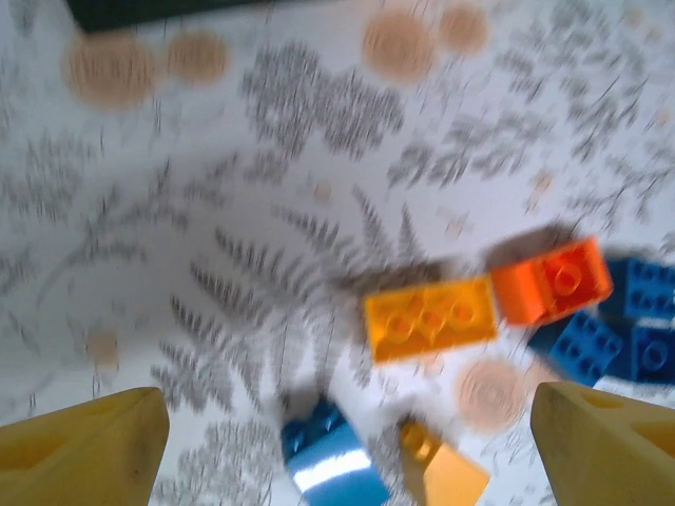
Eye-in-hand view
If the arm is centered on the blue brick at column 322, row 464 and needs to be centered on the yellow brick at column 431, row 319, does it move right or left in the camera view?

right

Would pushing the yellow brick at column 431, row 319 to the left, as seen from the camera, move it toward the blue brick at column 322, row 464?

yes

